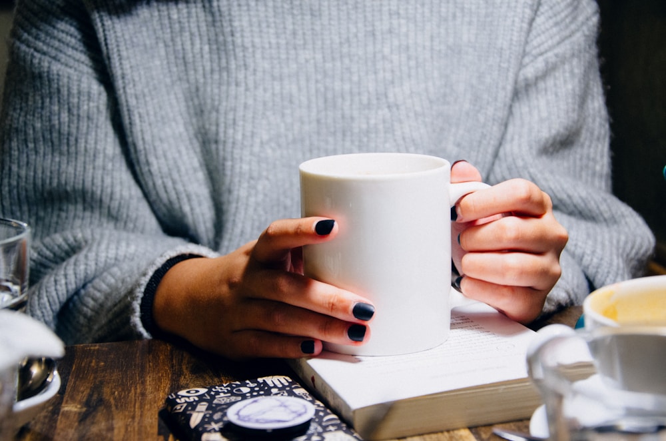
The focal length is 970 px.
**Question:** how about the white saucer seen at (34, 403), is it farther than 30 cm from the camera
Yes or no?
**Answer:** yes

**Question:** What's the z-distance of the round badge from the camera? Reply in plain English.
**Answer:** Close to 47.1 cm.

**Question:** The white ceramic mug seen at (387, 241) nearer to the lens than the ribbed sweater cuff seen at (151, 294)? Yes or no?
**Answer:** yes

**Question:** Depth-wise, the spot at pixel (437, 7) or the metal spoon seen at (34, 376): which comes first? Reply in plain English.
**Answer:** The metal spoon seen at (34, 376) is nearer the lens.

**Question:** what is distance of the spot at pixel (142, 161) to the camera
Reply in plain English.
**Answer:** Close to 82.9 cm.

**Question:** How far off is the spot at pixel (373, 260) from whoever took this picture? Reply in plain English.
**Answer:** 51.0 cm from the camera.

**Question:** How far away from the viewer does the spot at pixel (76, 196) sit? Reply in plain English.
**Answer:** 80.6 cm, roughly.

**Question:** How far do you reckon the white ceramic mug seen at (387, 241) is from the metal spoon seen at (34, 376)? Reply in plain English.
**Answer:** That's roughly 18.9 cm.

